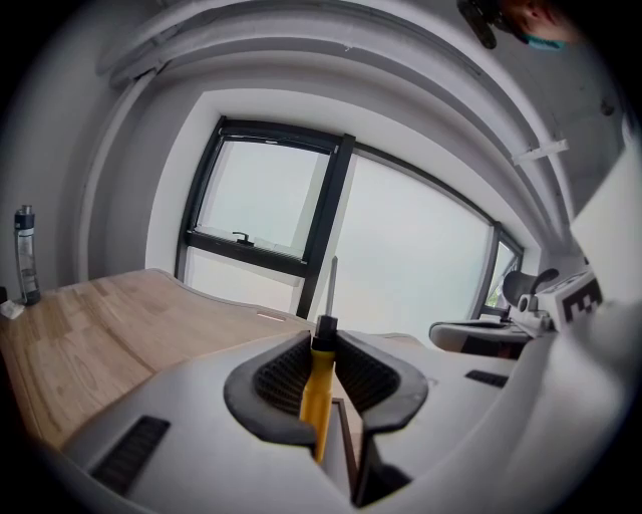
Prompt: Need depth of the screwdriver from the camera. Use a full sentence.
Response: The range from the camera to the screwdriver is 3.5 inches.

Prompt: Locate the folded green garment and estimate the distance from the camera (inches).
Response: I don't see a folded green garment.

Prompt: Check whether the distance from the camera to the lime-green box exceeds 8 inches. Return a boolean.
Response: I can't tell, because I don't see any lime-green box.

